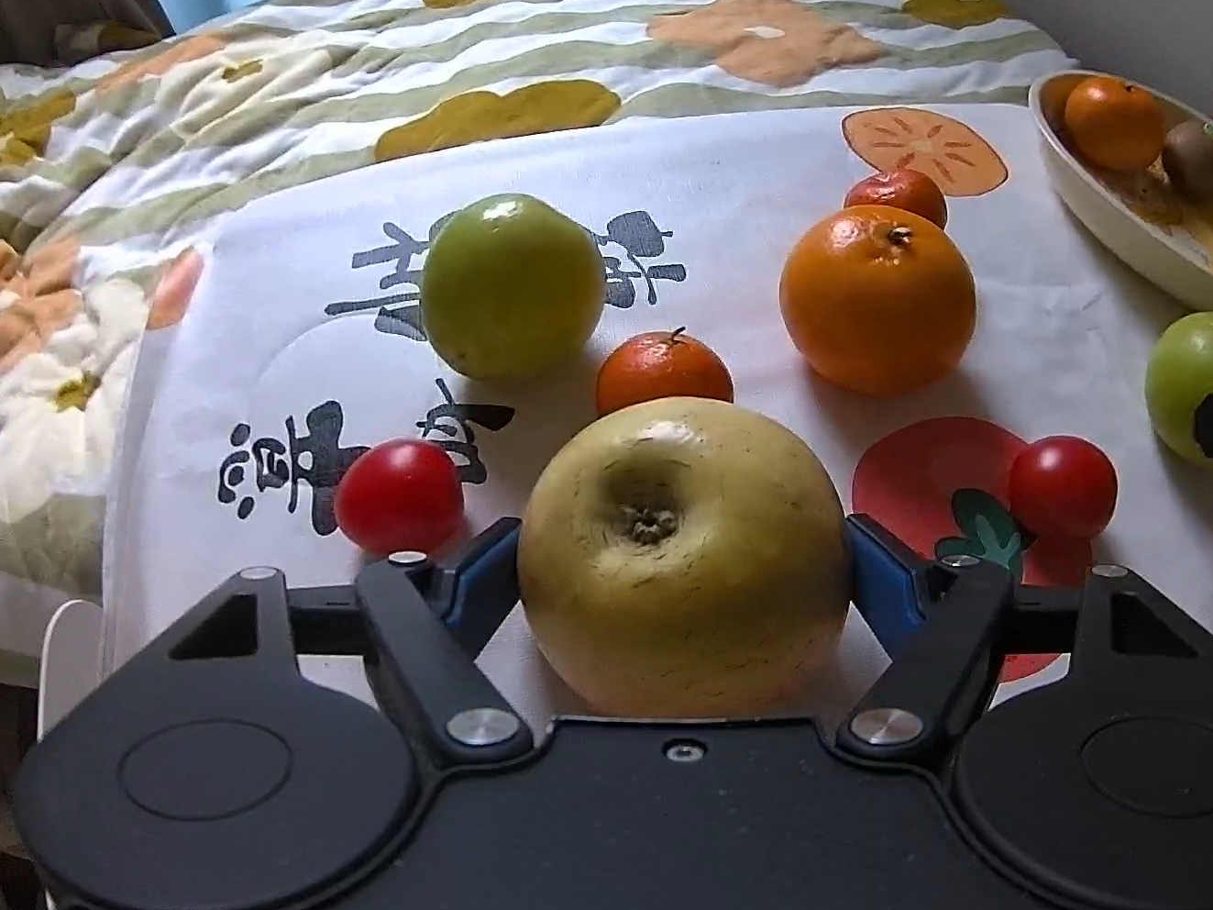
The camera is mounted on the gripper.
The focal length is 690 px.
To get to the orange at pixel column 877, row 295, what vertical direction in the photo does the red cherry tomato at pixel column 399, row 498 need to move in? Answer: up
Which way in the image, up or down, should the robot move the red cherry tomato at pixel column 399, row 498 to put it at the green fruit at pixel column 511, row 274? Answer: up
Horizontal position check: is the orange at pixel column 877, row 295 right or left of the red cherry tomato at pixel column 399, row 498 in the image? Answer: right
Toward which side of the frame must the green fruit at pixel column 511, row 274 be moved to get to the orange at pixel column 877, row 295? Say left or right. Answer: right
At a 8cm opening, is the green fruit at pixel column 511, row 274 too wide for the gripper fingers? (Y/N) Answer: N
